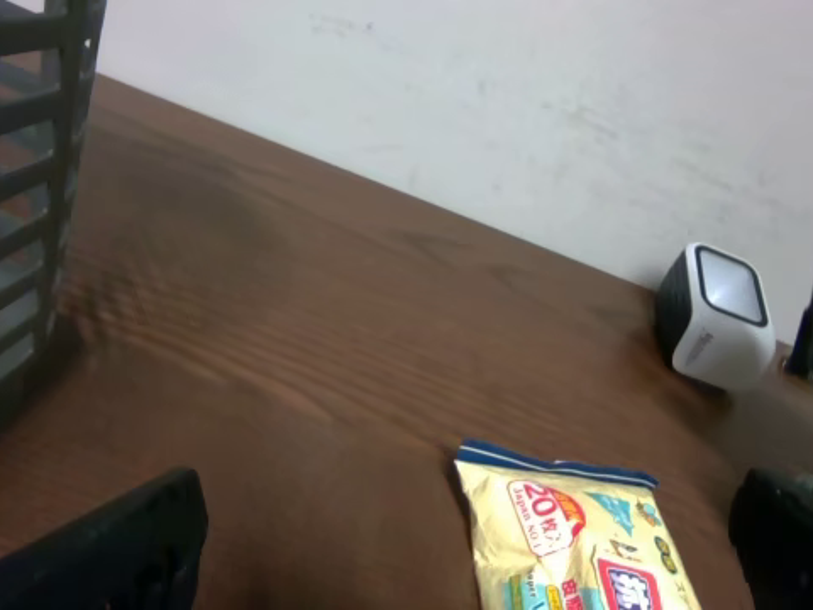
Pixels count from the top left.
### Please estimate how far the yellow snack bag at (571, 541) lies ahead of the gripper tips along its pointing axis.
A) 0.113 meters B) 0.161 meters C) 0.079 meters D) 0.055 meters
A

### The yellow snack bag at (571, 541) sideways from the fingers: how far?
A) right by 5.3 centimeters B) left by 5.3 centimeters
A

